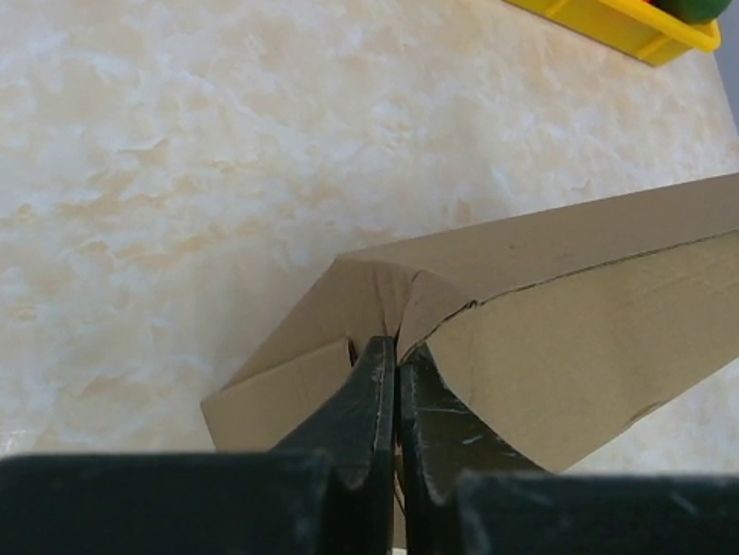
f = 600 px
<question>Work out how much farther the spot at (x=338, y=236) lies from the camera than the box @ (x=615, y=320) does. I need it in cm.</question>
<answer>16.0</answer>
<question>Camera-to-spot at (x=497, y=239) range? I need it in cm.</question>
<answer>18.0</answer>
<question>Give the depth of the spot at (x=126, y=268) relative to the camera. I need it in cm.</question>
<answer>31.4</answer>
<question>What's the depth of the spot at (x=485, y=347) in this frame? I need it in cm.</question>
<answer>18.8</answer>
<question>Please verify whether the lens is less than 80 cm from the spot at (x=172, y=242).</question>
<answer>yes</answer>
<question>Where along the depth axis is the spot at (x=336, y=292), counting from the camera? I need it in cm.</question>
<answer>16.4</answer>
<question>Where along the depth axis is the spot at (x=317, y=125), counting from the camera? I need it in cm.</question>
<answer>39.3</answer>
